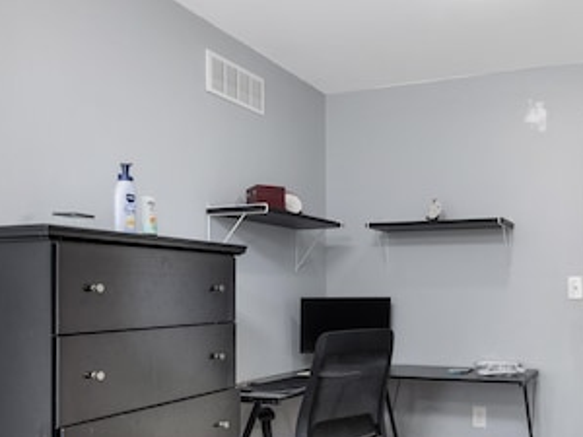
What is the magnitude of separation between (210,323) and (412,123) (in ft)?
6.59

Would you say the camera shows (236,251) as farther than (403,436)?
No

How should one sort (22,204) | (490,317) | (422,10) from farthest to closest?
1. (490,317)
2. (422,10)
3. (22,204)

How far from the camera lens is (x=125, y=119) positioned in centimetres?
259

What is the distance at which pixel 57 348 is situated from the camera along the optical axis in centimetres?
175

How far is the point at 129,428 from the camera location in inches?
75.1

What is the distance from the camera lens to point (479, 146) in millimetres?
3425

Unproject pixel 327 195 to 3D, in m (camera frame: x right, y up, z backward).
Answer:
(0.25, 0.14, -3.92)

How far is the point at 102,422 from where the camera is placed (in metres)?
1.83

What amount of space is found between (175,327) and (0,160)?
29.4 inches

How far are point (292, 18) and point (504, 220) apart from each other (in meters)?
1.49

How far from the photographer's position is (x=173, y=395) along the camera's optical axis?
6.80 ft

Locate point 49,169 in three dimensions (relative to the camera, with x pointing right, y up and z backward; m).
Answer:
(-0.79, 0.15, -2.29)

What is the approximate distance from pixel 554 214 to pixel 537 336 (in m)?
0.70

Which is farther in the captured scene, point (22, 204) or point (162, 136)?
point (162, 136)

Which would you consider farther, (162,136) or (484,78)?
(484,78)

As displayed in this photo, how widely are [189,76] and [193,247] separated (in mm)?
1050

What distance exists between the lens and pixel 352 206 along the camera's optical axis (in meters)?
3.82

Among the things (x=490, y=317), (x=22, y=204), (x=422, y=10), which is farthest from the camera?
(x=490, y=317)

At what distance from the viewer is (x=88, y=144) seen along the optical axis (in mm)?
2436

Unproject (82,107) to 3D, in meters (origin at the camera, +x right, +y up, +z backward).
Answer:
(-0.72, 0.38, -2.43)

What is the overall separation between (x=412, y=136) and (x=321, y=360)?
172 centimetres

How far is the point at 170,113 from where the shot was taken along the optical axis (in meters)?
2.80
